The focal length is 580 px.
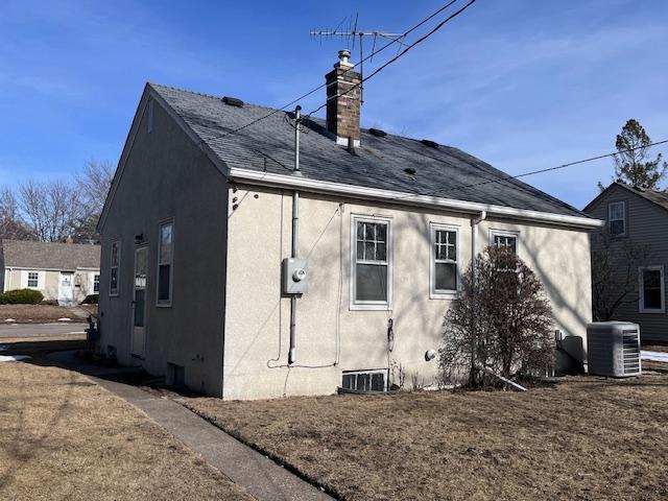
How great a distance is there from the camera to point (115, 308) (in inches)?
516

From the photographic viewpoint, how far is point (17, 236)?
55062mm

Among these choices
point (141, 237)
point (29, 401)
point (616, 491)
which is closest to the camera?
point (616, 491)

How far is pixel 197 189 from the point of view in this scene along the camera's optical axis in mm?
9234

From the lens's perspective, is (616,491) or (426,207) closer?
(616,491)

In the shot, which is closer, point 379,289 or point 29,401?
point 29,401

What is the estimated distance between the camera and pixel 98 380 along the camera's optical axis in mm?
9758

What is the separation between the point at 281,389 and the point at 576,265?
24.0 ft

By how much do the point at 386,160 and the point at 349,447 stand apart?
7250 mm

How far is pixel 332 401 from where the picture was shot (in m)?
8.09

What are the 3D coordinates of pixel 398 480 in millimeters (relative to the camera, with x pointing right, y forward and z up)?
(513, 4664, -1839)

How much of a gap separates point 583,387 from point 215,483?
716 centimetres

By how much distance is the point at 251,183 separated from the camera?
8.14 meters

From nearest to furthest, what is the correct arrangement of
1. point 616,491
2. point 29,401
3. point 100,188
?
point 616,491 < point 29,401 < point 100,188

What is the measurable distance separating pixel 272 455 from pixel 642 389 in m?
6.74

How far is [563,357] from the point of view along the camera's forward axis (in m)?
11.8

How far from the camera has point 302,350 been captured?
28.2 ft

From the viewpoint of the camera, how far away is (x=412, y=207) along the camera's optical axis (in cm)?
992

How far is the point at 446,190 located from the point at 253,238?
419 centimetres

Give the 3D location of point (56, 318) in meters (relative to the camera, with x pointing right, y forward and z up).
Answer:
(-14.06, 29.61, -3.47)

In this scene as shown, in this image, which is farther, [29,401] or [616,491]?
[29,401]

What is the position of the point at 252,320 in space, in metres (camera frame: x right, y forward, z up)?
(-1.15, 8.20, -0.99)

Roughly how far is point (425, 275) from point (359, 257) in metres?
1.36
